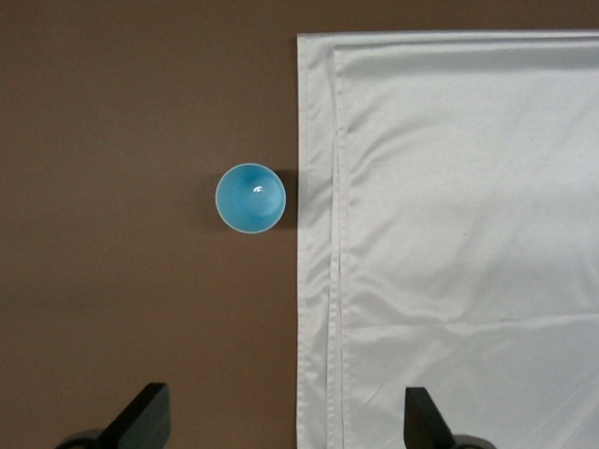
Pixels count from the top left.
Say whether the smooth tapered blue cup at pixel (251, 197) is left of the gripper.
Answer: Yes.
what sideways move puts the gripper in line with the cloth at pixel (469, 163) (inches)? Just the number. Count right as positive.
Answer: 8.2
Along the tool's pointing axis, how far past the tip is the smooth tapered blue cup at pixel (251, 197) (inches)? Just the number.
Answer: 14.3
How much more must the gripper move forward for its fingers to be level with the cloth at pixel (469, 163) (inches)? Just the number.
Answer: 14.0
